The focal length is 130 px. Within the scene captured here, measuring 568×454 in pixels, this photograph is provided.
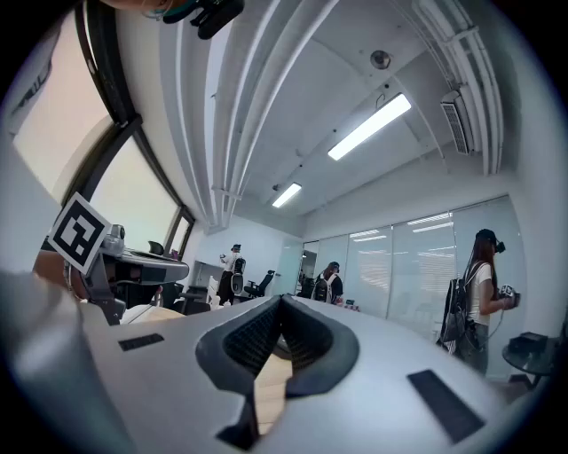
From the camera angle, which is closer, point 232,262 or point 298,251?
point 232,262

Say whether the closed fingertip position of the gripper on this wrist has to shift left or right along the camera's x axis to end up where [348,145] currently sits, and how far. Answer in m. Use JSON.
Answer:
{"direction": "right", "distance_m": 0.834}

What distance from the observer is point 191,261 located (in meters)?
2.55

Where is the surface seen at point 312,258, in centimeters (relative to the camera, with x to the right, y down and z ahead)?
(94.9, 87.8, 418.8)

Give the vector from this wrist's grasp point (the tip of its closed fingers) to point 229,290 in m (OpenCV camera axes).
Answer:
(-1.171, 1.249, 2.584)

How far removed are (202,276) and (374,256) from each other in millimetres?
4118

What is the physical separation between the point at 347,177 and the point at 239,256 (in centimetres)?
304.1

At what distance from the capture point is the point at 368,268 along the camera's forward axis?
2401 millimetres

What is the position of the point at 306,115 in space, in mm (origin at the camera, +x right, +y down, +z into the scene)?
(350, -1729, 1626)

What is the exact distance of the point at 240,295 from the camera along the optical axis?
144.25 inches

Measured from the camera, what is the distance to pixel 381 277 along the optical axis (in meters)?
2.10

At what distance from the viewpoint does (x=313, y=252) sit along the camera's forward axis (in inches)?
167.29

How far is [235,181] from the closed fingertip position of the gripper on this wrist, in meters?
1.51

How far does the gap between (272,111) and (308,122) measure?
584 mm

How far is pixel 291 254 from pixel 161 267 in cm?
456.2

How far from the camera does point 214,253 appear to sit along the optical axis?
11.574 feet

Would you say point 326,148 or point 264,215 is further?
point 264,215

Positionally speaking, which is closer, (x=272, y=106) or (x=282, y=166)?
(x=272, y=106)

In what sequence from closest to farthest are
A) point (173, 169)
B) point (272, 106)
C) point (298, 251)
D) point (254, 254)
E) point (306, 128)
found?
point (173, 169) → point (272, 106) → point (306, 128) → point (254, 254) → point (298, 251)

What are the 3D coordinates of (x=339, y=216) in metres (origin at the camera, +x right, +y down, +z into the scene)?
(1.565, -0.398, 3.556)

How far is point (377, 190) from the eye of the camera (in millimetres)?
2578

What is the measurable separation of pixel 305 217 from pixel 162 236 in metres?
4.54

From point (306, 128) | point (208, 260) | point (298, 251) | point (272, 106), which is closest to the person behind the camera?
point (272, 106)

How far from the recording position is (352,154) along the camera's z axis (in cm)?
211.9

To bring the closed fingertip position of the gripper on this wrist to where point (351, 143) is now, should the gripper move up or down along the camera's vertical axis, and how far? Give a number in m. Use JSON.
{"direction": "up", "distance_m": 1.150}

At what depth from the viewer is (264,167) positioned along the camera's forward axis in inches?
114.40

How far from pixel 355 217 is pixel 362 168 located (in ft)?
3.92
